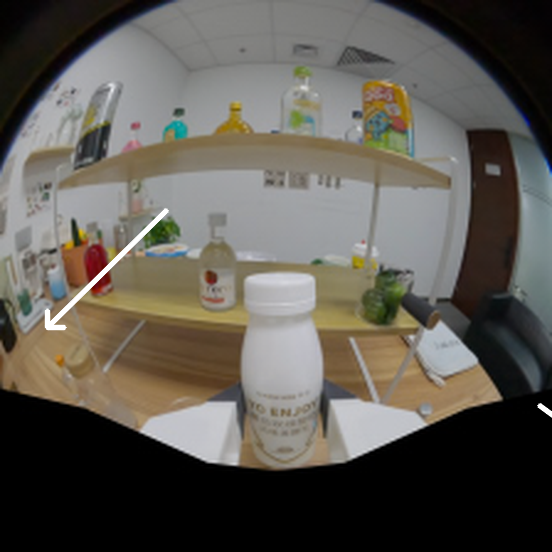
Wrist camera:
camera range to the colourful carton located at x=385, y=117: 5.3 inches
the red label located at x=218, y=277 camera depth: 7.9 inches
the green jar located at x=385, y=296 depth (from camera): 7.7 inches
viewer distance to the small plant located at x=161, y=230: 50.5 inches
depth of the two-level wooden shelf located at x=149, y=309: 8.2 inches
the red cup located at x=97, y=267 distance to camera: 8.1 inches
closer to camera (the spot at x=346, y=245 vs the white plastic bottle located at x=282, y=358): the white plastic bottle located at x=282, y=358
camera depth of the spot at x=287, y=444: 3.9 inches
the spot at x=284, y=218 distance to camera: 77.2 inches
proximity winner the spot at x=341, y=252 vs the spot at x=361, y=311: the spot at x=361, y=311
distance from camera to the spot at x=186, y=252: 24.3 inches
